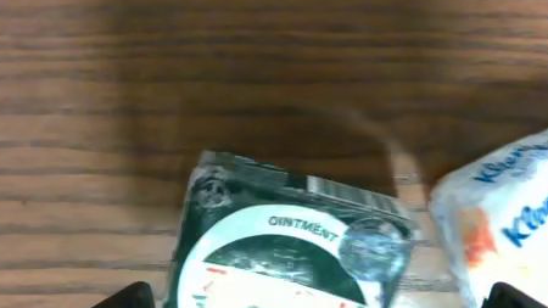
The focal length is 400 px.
the spot at x=1, y=133 camera range: 5 inches.
distance from the spot at x=139, y=169 to the spot at x=95, y=230: 1 inch.
range to the spot at x=48, y=289: 5 inches.
the spot at x=95, y=230 distance from viewpoint: 5 inches.
point-to-point distance the spot at x=398, y=264–the spot at x=445, y=234: 1 inch.
sensor-to-spot at x=398, y=264 distance: 4 inches.
line length the spot at x=1, y=133 to the spot at x=48, y=289: 2 inches.
more distant: the spot at x=139, y=169 or the spot at x=205, y=287: The spot at x=139, y=169.
